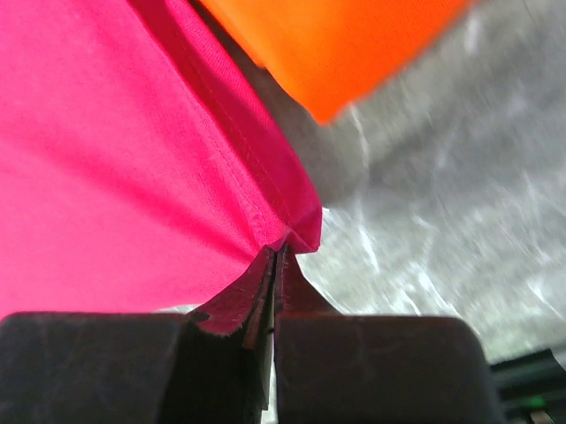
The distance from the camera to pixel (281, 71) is 10cm.
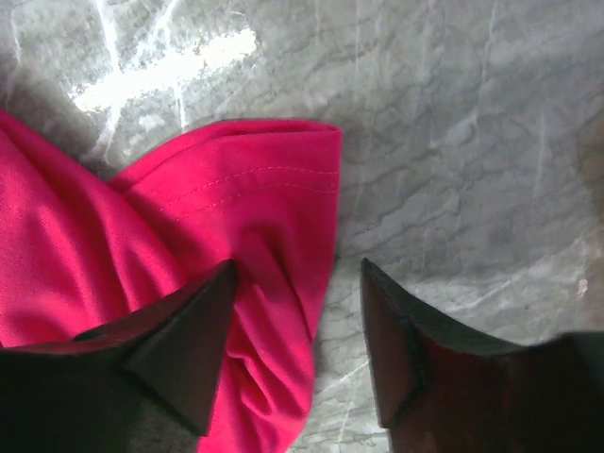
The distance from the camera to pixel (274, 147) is 12cm.
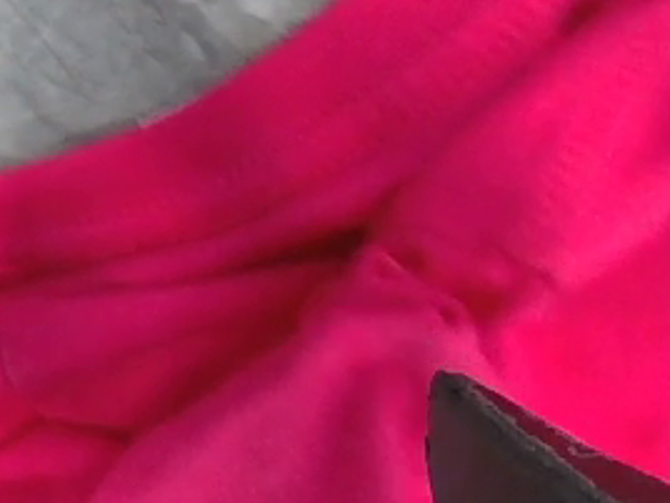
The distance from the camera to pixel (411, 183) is 19cm.
